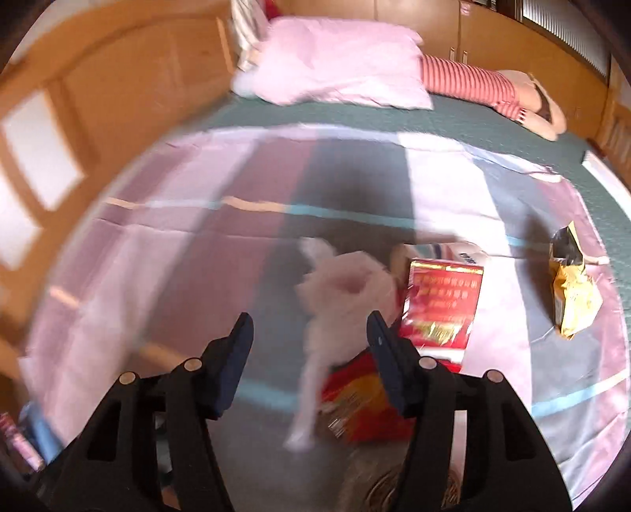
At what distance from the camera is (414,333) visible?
0.488ft

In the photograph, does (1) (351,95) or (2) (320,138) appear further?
(1) (351,95)

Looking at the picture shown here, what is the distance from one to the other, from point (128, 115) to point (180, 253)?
16.24 inches

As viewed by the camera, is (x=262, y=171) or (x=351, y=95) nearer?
(x=262, y=171)

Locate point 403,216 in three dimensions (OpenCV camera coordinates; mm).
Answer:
(108, -47, 271)

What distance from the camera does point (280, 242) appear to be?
0.866ft

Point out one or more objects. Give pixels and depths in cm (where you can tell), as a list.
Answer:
- white crumpled plastic bag (347, 292): 14.9 cm
- yellow snack bag (572, 295)
- red-and-yellow wrapper (359, 406)
- pink pillow (339, 67): 49.2 cm
- striped bedspread (178, 252): 27.0 cm
- striped plush toy (489, 87)

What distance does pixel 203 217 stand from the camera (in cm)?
30.5

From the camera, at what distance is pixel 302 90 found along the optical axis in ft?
1.724

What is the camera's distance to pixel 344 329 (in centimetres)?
14.7

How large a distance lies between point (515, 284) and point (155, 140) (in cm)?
74.3

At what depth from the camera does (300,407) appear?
16.1cm

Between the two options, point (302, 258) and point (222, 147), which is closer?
point (302, 258)

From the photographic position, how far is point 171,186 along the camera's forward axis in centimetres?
37.0

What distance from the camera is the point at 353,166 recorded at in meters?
0.343

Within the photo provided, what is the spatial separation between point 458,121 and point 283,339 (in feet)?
2.038

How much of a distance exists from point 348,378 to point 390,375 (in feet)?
0.245

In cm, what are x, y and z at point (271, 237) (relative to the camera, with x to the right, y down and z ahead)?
(-4.6, -2.1, 27.0)
